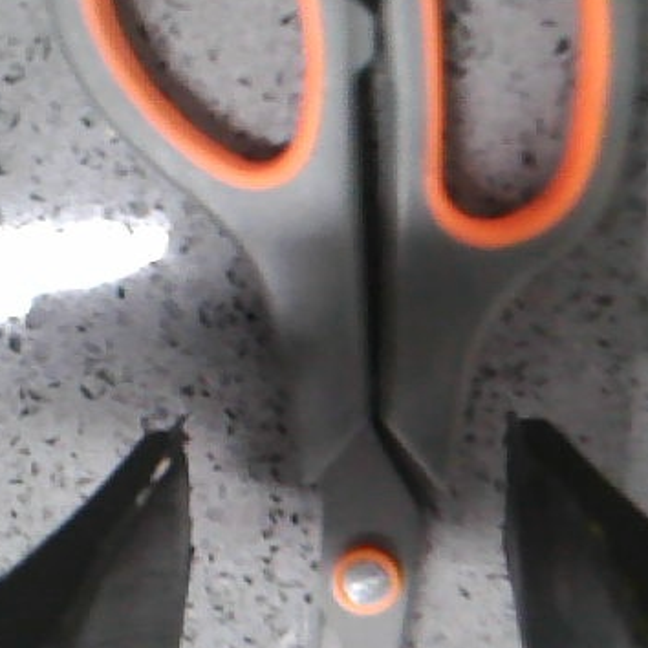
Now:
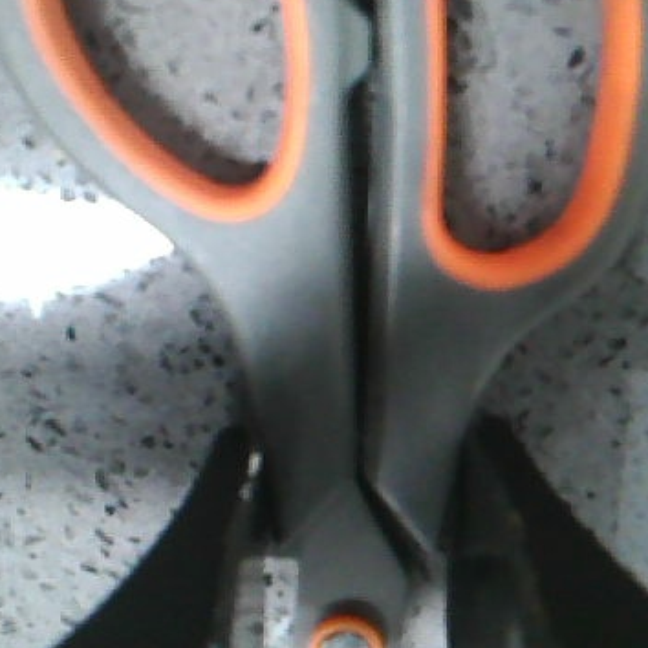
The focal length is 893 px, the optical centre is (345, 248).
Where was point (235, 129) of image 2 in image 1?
[265, 109]
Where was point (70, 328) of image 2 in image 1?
[120, 288]
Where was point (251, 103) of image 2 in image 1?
[280, 86]
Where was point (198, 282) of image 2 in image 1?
[232, 245]
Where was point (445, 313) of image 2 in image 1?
[450, 267]
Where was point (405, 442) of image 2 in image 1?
[416, 382]
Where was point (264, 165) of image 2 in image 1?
[288, 141]
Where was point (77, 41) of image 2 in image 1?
[131, 32]
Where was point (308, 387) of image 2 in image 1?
[330, 333]
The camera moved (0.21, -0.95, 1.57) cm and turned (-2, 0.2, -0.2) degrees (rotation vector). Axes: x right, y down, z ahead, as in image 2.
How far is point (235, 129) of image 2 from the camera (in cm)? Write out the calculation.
In image 1: (265, 109)
Lens distortion: small
With the camera's turn undone = (265, 109) rotated by (2, -0.2, 0.2) degrees = (262, 77)
Parallax in y = 77 - 129 = -52 px
Pixels from centre = 77 - 248 = -171 px
Depth = (focal length · move down - pixels from centre · move ahead) / parallax = (893 · (-0.95) - (-171) · 1.57) / (-52) = (-848.35 - (-268.47)) / (-52) = -579.88 / (-52) = 11.2 cm
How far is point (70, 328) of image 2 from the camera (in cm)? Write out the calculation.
In image 1: (120, 288)
Lens distortion: small
With the camera's turn undone = (120, 288) rotated by (2, -0.2, 0.2) degrees = (117, 256)
Parallax in y = 256 - 328 = -72 px
Pixels from centre = 256 - 248 = 8 px
Depth = (focal length · move down - pixels from centre · move ahead) / parallax = (893 · (-0.95) - 8 · 1.57) / (-72) = (-848.35 - 12.56) / (-72) = -860.91 / (-72) = 12.0 cm
